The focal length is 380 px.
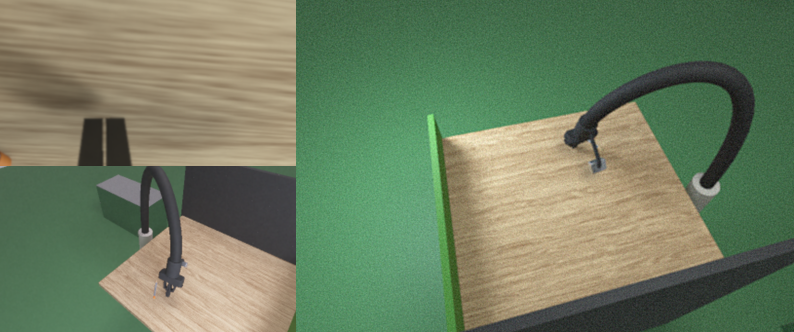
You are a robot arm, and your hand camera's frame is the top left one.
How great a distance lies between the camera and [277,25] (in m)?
0.117

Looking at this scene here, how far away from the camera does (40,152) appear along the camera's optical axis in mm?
180

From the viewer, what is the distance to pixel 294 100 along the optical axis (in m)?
0.156

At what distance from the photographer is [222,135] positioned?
0.584 ft

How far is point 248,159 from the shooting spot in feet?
0.671

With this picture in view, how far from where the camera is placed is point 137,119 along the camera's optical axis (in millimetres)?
159

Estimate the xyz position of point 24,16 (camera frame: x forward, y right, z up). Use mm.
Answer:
(103, -35, 19)

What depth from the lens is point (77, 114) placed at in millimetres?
152

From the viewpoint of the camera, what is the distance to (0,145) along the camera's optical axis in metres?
0.170

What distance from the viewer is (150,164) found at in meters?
0.202
